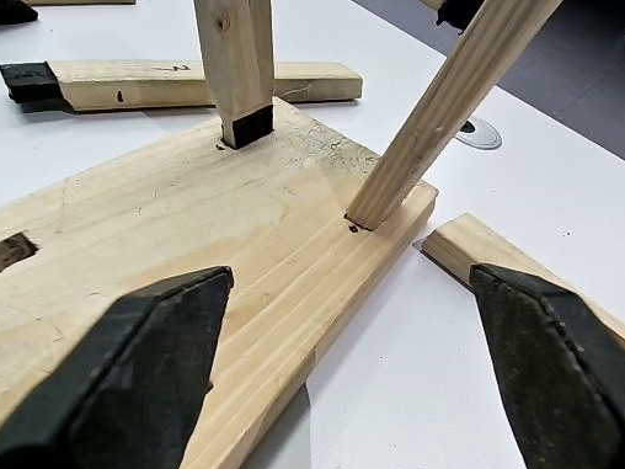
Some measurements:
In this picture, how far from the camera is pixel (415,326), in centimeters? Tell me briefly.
Looking through the camera, pixel (415,326) is about 18.4 centimetres away.
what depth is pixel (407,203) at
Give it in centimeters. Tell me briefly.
Measured from the camera, pixel (407,203) is 21.0 centimetres away.
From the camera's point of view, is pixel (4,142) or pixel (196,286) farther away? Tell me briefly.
As for pixel (196,286) and pixel (4,142), the farther away is pixel (4,142).
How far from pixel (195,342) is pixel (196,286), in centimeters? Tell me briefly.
The estimated distance from pixel (195,342) to pixel (196,286) is 1.2 centimetres.
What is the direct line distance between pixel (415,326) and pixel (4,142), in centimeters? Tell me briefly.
The Euclidean distance from pixel (415,326) to pixel (4,142) measures 25.3 centimetres.
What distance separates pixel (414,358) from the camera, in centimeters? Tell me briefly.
Relative to the camera, pixel (414,358) sits at a depth of 17.2 centimetres.
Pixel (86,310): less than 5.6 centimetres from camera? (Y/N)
N
